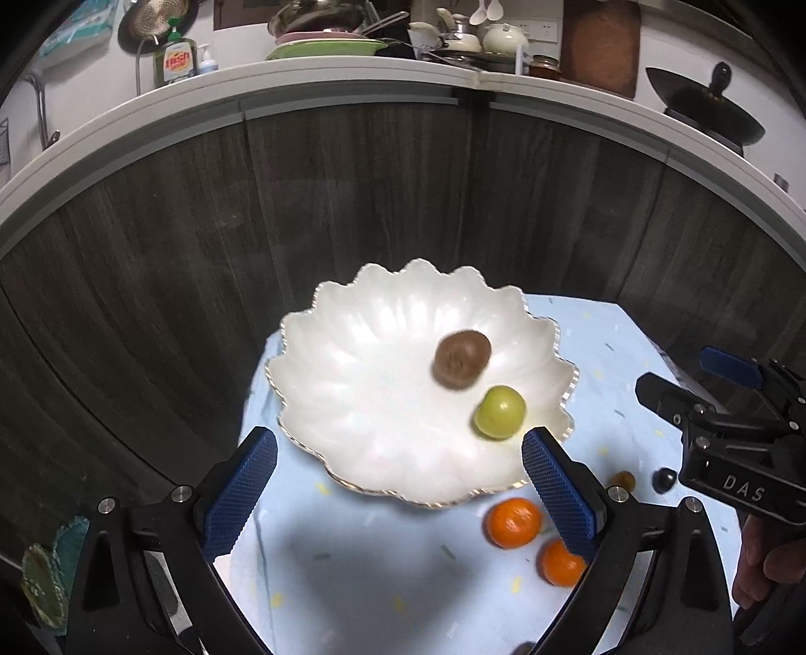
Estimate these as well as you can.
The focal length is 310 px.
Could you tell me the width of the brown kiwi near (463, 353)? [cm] 5.1
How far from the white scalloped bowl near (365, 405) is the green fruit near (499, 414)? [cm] 13.1
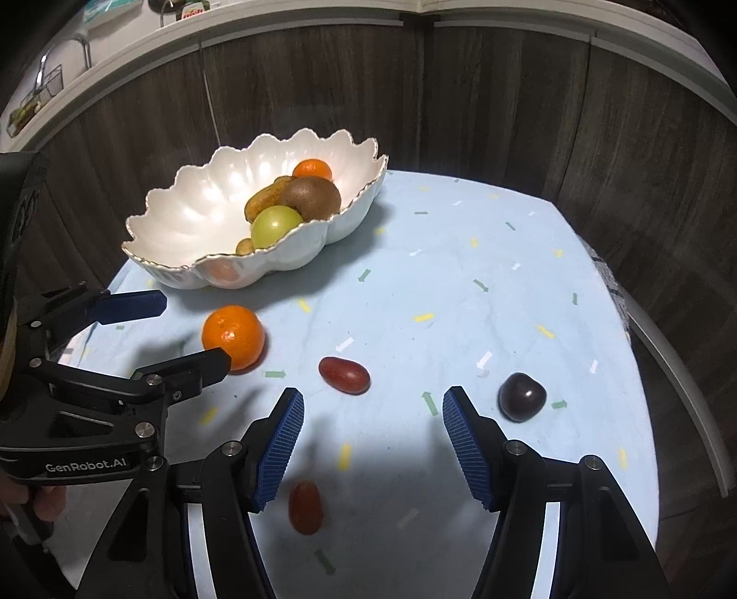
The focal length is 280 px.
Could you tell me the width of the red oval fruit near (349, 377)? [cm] 1.9
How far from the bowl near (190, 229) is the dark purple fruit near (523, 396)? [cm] 36.7
